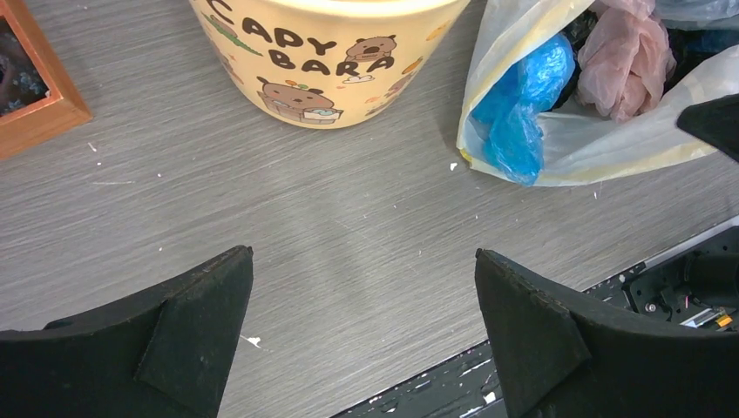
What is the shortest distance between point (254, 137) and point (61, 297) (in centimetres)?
23.3

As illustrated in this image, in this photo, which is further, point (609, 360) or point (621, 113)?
point (621, 113)

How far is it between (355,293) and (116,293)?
0.23 meters

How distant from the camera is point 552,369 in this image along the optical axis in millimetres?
88

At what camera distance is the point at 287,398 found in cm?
36.8

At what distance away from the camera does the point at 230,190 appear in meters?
0.38

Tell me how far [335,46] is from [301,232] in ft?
0.71

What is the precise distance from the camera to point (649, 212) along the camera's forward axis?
46.7cm

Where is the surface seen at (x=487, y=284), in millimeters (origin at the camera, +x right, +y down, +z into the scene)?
(43, 26, 136)

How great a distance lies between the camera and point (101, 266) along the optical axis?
35.3 cm

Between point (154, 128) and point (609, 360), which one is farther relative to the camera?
point (154, 128)

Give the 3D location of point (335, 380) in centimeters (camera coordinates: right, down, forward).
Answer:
(-3.4, 17.0, 37.8)

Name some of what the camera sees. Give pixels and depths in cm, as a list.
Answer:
- table (349,217): 39.9 cm
- trash bin (325,53): 22.2 cm

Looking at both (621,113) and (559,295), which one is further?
(621,113)

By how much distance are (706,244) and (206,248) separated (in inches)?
23.37

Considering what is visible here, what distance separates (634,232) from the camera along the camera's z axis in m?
0.46

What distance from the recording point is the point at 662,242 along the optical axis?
0.47 metres

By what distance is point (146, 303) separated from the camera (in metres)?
0.09
